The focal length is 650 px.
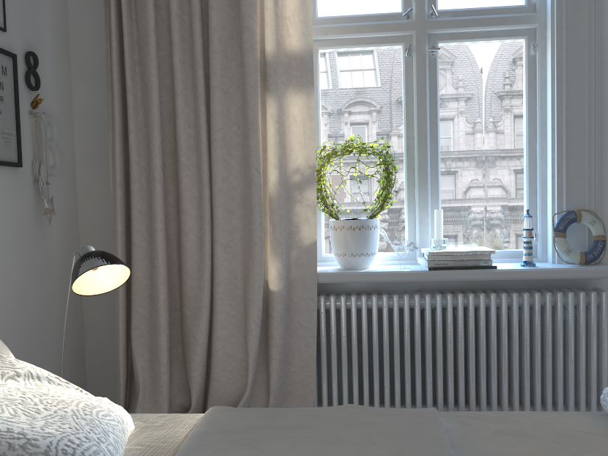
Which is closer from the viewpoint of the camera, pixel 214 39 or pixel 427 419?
pixel 427 419

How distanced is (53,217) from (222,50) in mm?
979

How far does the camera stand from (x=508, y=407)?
267cm

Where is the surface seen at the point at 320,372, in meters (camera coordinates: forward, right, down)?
(2.84, 0.07, 0.63)

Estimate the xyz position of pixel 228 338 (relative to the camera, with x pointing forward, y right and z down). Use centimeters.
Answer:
(259, -30, 44)

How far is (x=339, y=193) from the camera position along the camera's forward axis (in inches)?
115

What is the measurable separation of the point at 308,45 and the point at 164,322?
4.03 feet

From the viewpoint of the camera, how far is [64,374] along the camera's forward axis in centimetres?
274

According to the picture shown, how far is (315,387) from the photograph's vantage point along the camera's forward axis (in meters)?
2.70

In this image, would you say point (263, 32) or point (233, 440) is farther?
point (263, 32)

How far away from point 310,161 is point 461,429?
1.44 meters

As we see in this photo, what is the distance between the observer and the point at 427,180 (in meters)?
2.84

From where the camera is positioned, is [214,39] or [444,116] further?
[444,116]

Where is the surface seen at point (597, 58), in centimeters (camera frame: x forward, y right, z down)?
(266, 119, -69)

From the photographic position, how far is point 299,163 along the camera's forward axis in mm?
2598

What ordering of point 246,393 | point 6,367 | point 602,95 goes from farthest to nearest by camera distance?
point 602,95 → point 246,393 → point 6,367

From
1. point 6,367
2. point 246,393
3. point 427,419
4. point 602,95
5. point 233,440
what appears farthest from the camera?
point 602,95

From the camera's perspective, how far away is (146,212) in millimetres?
2622

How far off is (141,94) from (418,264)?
1.37m

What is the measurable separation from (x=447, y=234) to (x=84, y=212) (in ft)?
5.33

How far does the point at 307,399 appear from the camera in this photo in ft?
8.70

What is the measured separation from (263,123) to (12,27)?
100cm

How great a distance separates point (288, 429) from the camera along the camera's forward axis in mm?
1248
